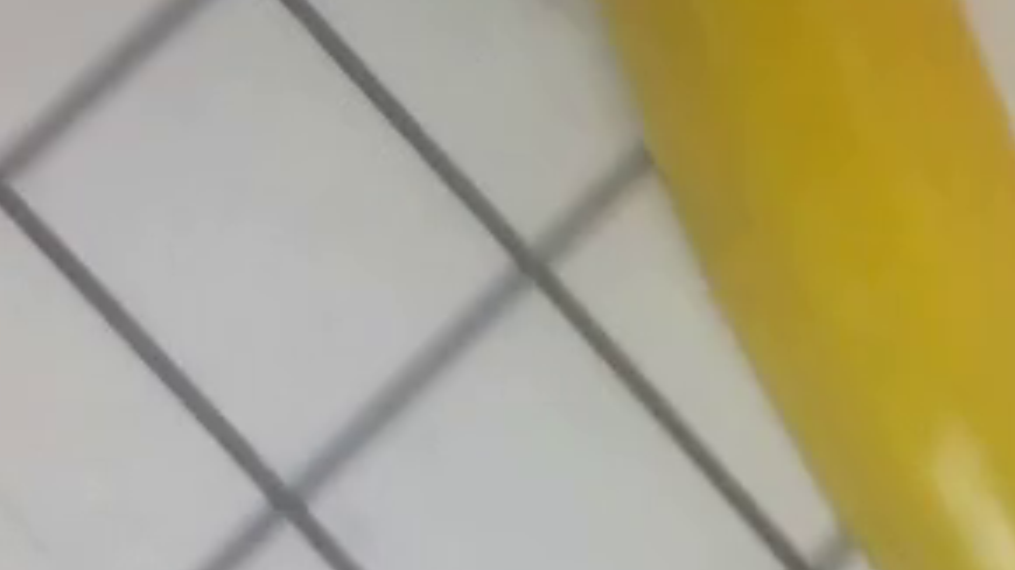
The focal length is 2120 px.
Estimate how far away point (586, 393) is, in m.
0.253
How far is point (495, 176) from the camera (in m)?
0.253
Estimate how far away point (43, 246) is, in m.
0.246
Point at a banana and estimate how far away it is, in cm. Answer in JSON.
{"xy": [827, 134], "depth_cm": 22.2}
